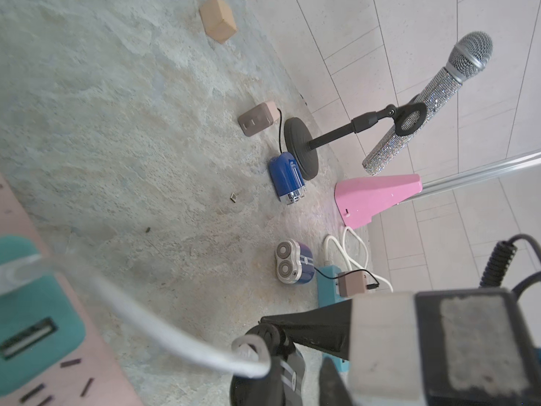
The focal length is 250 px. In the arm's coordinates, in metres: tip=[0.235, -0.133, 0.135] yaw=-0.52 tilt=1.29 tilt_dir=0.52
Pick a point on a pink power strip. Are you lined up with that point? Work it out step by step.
Pink power strip: at (81, 397)
Spot straight below the gripper: (301, 366)
Gap right in the picture ≈ -0.019 m
Gap up in the picture ≈ -0.013 m
Picture right, in the arm's axes = (cos(yaw), sin(yaw)) = (cos(-0.52), sin(-0.52)) = (0.868, -0.497)
Picture up, in the arm's axes = (-sin(yaw), cos(yaw)) = (0.497, 0.868)
Move = gap right × picture right + gap up × picture up = -0.019 × (0.868, -0.497) + (-0.013) × (0.497, 0.868) = (-0.023, -0.002) m
Target = tip + move = (0.235, -0.133) + (-0.023, -0.002) = (0.212, -0.135) m
Length of the move = √((-0.023)² + (-0.002)²) = 0.023 m
Lined up (within 0.02 m)? 0.023 ≥ 0.02, so no
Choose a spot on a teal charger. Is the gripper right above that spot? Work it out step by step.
Teal charger: at (22, 329)
Spot straight below the gripper: (301, 366)
Gap right in the picture ≈ -0.066 m
Gap up in the picture ≈ 0.009 m
Picture right, in the arm's axes = (cos(yaw), sin(yaw)) = (cos(-0.52), sin(-0.52)) = (0.868, -0.497)
Picture up, in the arm's axes = (-sin(yaw), cos(yaw)) = (0.497, 0.868)
Move = gap right × picture right + gap up × picture up = -0.066 × (0.868, -0.497) + 0.009 × (0.497, 0.868) = (-0.053, 0.041) m
Target = tip + move = (0.235, -0.133) + (-0.053, 0.041) = (0.182, -0.092) m
Length of the move = √((-0.053)² + 0.041²) = 0.067 m
Lined up (within 0.02 m)? 0.067 ≥ 0.02, so no
